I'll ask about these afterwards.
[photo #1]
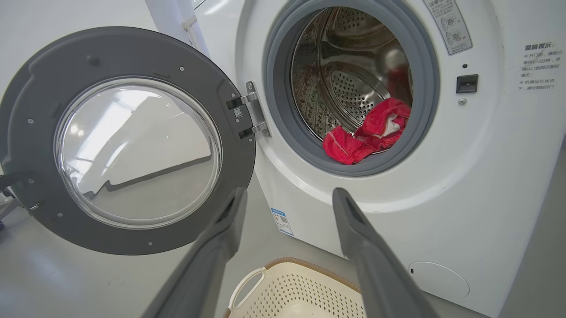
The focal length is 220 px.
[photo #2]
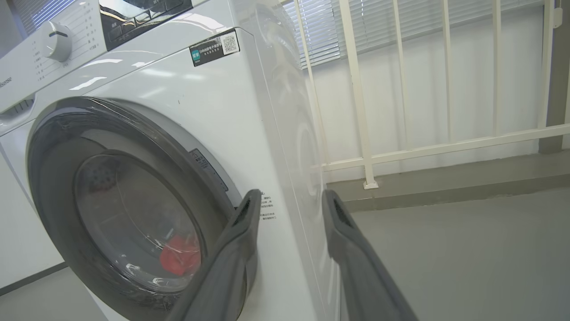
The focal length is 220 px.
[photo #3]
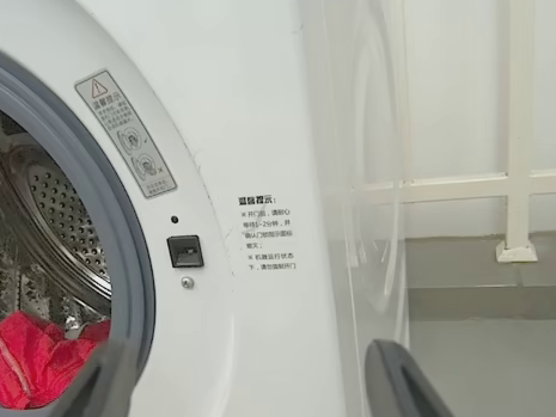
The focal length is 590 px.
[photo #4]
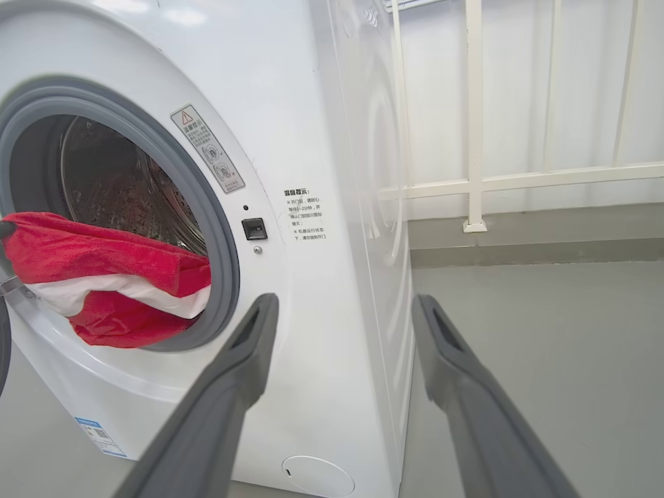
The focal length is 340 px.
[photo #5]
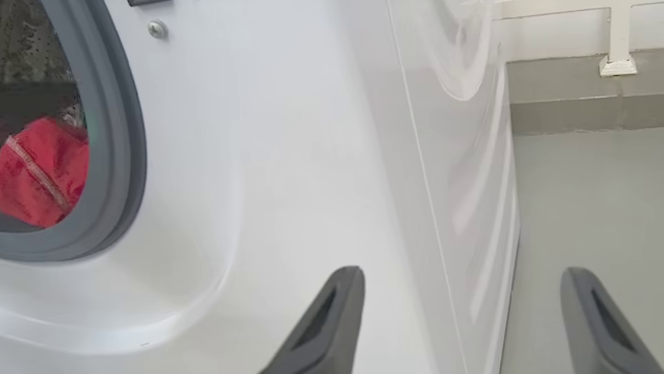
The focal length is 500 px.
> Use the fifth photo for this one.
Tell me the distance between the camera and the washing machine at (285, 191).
24.2 centimeters
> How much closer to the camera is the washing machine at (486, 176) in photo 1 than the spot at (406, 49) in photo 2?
62.1 centimeters
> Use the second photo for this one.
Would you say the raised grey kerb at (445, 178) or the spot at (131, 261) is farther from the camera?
The raised grey kerb at (445, 178)
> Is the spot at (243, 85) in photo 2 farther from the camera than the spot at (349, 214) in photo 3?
Nope
